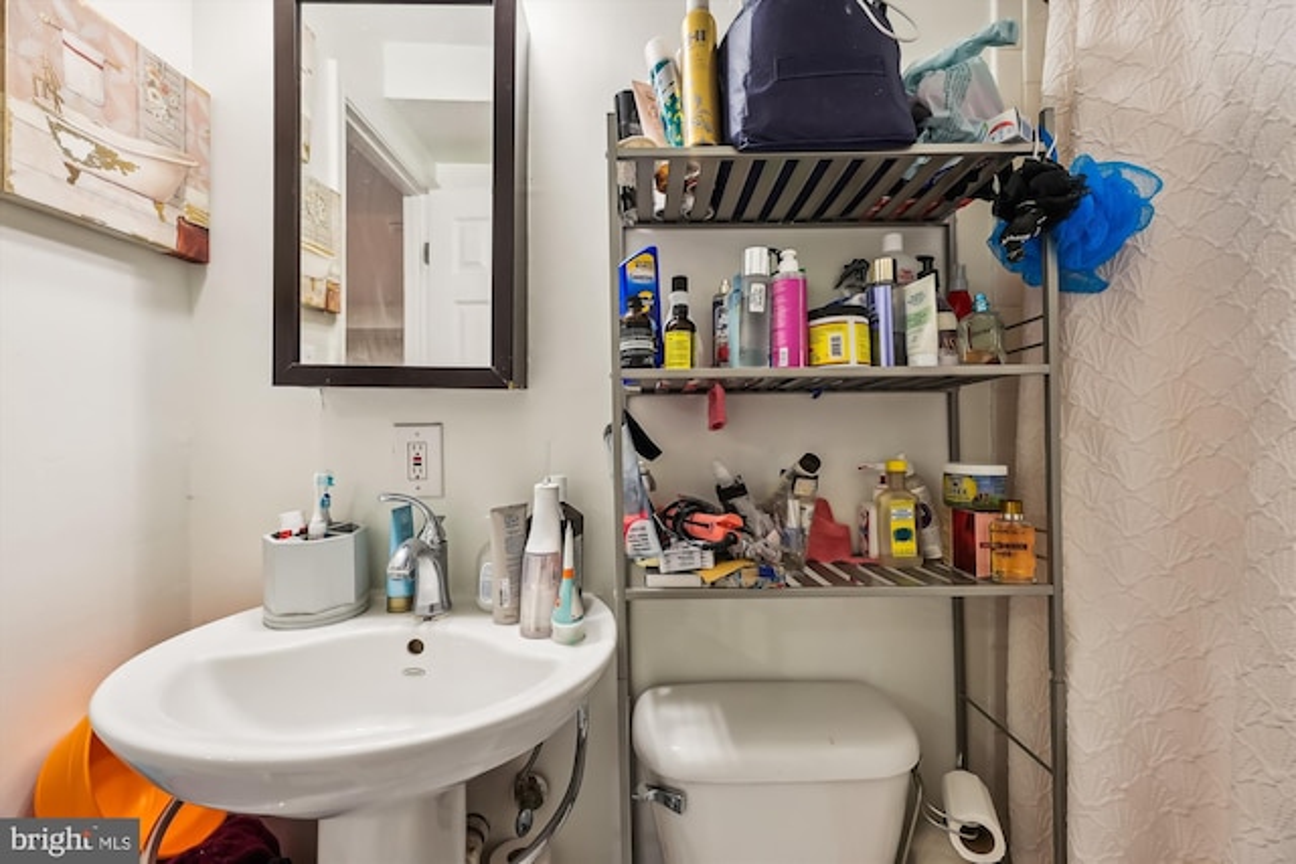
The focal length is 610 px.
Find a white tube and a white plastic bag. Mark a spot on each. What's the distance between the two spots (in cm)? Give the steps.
White tube: pixel (507, 561), depth ~ 93.6 cm
White plastic bag: pixel (958, 88), depth ~ 86.4 cm
Difference in the image plane ~ 94.6 cm
Depth difference = 93.6 - 86.4 = 7.2 cm
Straight-line distance = sqrt(difference in the image plane**2 + depth difference**2) = sqrt(94.6**2 + 7.2**2) = 94.9 cm
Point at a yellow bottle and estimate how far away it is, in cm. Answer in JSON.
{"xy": [898, 521], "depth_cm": 94.6}
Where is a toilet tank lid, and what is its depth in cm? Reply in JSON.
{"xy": [772, 733], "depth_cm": 91.2}
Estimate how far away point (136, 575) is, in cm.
97.4
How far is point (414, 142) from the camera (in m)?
1.02
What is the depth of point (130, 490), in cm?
96.8
